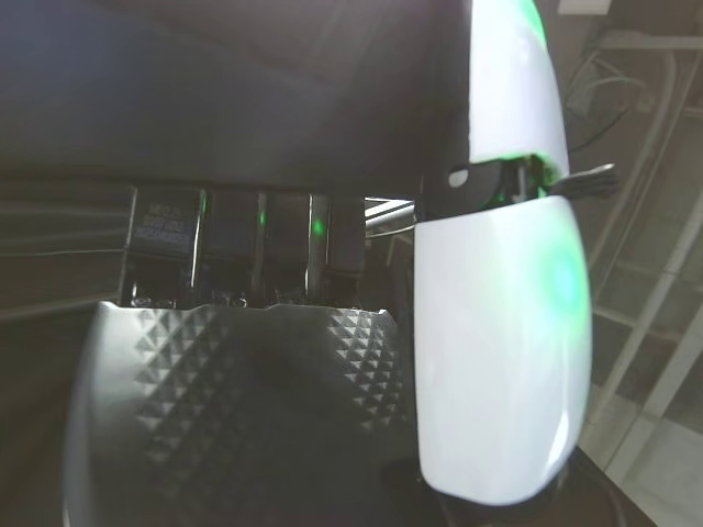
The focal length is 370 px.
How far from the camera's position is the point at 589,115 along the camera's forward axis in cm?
184.8

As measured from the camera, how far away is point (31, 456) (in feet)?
1.258

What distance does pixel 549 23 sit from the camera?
1656 mm

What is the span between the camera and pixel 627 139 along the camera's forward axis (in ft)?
5.889

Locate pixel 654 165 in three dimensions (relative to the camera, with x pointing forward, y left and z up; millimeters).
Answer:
(1765, -1441, 619)

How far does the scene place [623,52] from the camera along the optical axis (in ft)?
5.440

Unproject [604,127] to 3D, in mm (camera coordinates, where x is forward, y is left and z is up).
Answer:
(1833, -1235, 831)

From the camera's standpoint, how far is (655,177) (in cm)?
178.0

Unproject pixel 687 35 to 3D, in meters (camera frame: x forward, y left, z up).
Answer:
(1.504, -1.402, 1.103)

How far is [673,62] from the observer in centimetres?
156.6

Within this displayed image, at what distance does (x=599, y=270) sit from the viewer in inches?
81.61

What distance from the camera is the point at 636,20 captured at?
5.184 ft
